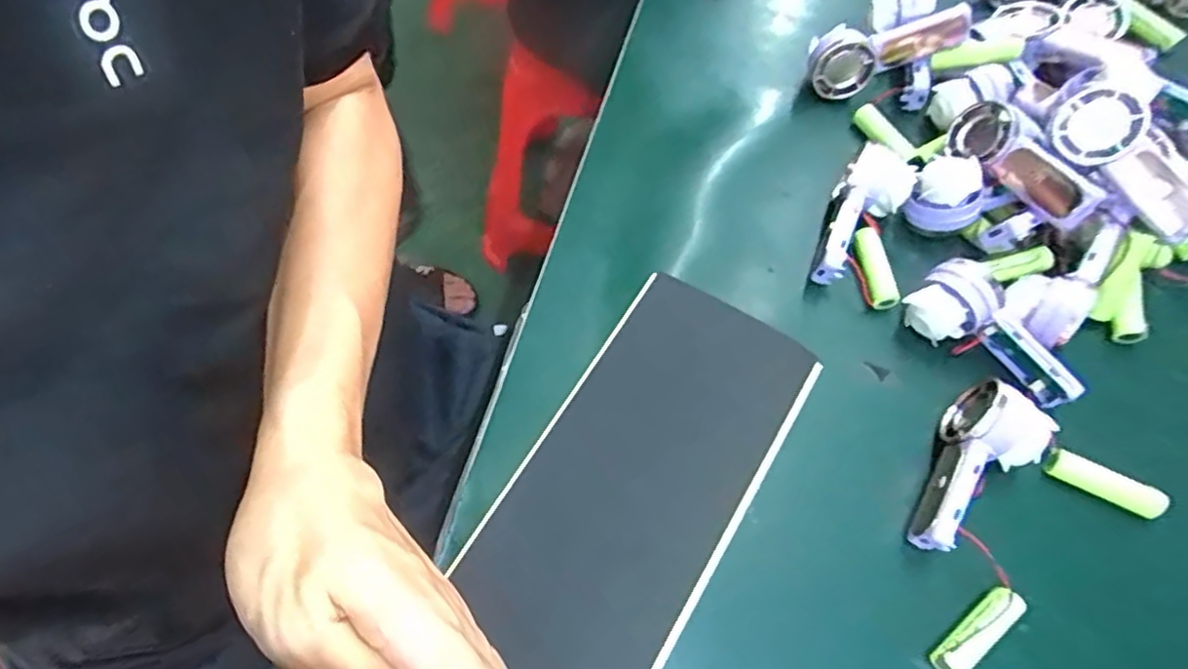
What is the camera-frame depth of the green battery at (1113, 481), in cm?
34.2
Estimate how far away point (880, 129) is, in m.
0.450
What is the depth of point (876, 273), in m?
0.400
